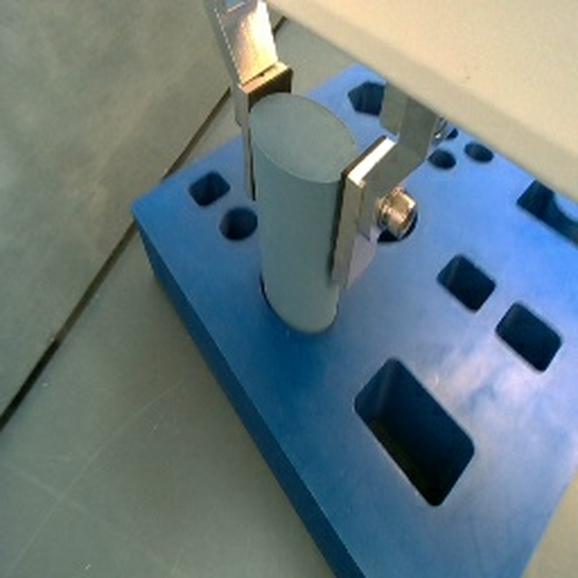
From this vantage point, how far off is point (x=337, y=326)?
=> Depth: 6.6 in.
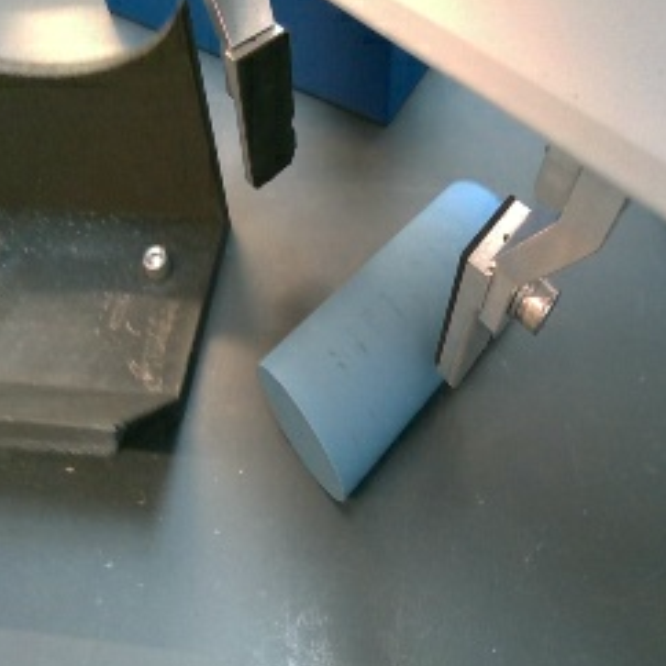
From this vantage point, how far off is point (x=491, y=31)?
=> Depth: 2.6 in.
